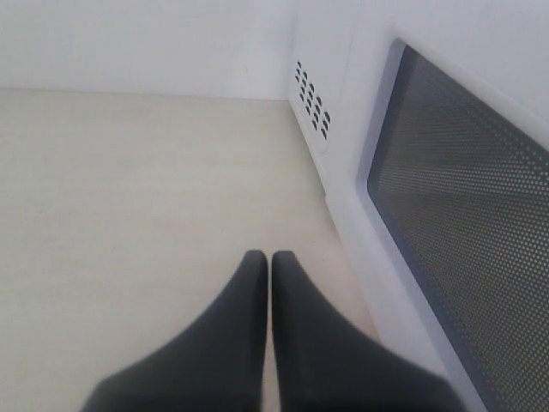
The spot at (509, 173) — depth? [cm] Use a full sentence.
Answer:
Judging by eye, the spot at (509, 173) is 18.8 centimeters from the camera.
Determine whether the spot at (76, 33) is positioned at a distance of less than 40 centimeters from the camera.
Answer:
No.
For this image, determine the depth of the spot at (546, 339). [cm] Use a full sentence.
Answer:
The spot at (546, 339) is at a depth of 17.0 centimeters.
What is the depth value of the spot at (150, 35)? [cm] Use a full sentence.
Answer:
Seen from the camera, the spot at (150, 35) lies at a depth of 58.6 centimeters.
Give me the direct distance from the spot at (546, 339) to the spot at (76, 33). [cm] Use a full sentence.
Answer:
Between the spot at (546, 339) and the spot at (76, 33), the distance is 60.9 centimeters.
